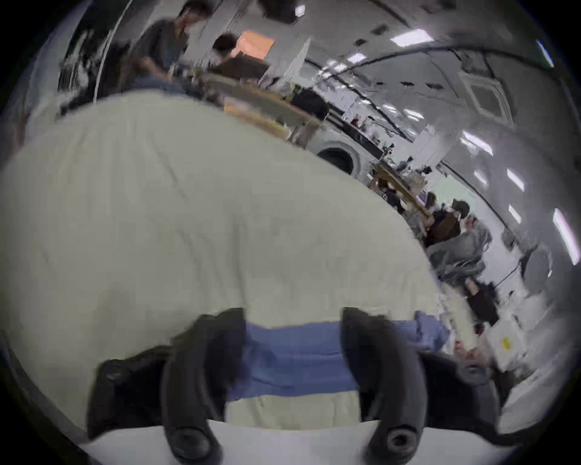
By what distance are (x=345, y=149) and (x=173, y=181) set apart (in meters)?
1.274

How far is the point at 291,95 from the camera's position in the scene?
3.093 feet

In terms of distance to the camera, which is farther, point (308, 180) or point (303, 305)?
point (308, 180)

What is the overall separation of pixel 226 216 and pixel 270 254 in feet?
0.315

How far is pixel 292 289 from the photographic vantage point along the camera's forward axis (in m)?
0.248

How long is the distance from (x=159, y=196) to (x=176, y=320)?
187 mm

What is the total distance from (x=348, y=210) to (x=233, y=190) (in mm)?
413

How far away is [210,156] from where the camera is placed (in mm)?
355

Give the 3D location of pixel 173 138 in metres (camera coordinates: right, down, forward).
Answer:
(-0.294, -0.239, 0.326)

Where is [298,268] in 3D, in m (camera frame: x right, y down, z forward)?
(0.014, 0.059, 0.283)

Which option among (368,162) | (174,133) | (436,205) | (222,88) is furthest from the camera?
(436,205)

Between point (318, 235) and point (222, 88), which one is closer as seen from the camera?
point (318, 235)

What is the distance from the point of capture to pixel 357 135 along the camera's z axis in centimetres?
110.9

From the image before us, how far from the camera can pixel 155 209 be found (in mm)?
197

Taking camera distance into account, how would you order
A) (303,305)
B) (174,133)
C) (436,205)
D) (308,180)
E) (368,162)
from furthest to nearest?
(436,205) → (368,162) → (308,180) → (174,133) → (303,305)

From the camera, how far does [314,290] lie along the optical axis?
26.9 centimetres

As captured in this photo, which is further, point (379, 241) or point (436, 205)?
point (436, 205)

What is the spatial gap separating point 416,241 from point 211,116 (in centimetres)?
144.0

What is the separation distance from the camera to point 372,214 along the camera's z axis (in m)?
0.734

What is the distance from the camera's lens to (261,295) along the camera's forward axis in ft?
0.704

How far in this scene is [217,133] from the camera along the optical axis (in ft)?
1.533

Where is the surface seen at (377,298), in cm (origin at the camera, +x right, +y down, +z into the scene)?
(19.9, 15.1, 34.7)

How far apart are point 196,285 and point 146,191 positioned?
0.172m
